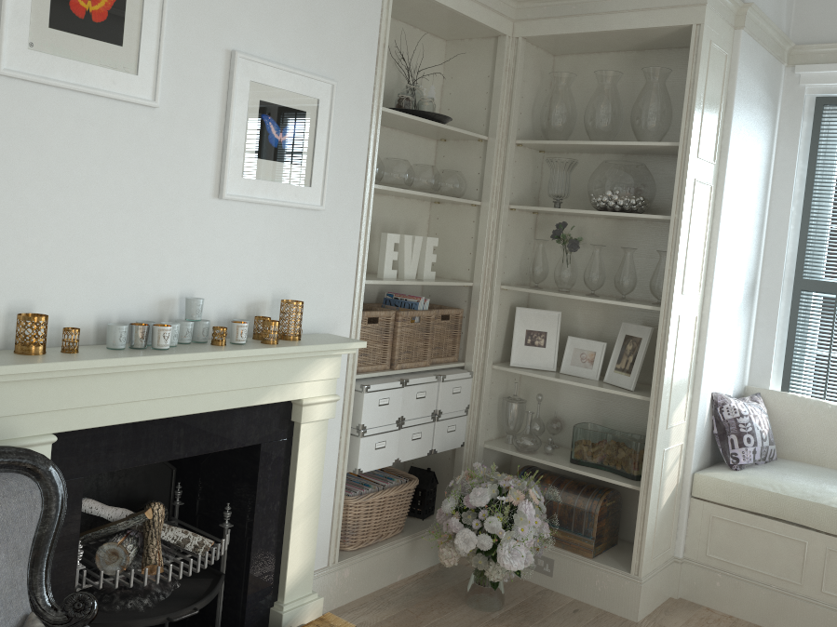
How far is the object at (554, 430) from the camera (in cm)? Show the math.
Edge pixels: (554, 414), (554, 448)
Actual size ≈ 18.0 cm
Size in pixels = 448 - 414 = 34 px
Focal length ≈ 830 px
Depth = focal length · actual size / size in pixels = 830 · 18.0 / 34 = 439.4 cm
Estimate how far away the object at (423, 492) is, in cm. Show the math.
Edge pixels: (423, 468), (423, 519)
Actual size ≈ 25.6 cm
Size in pixels = 519 - 468 = 51 px
Depth = focal length · actual size / size in pixels = 830 · 25.6 / 51 = 416.6 cm
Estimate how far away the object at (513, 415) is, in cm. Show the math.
Edge pixels: (517, 380), (510, 443)
Actual size ≈ 32.9 cm
Size in pixels = √((517 - 510)² + (443 - 380)²) = 63 px
Depth = focal length · actual size / size in pixels = 830 · 32.9 / 63 = 433.4 cm
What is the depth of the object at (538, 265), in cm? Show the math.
Edge pixels: (538, 239), (538, 285)
Actual size ≈ 23.8 cm
Size in pixels = 285 - 239 = 46 px
Depth = focal length · actual size / size in pixels = 830 · 23.8 / 46 = 429.4 cm
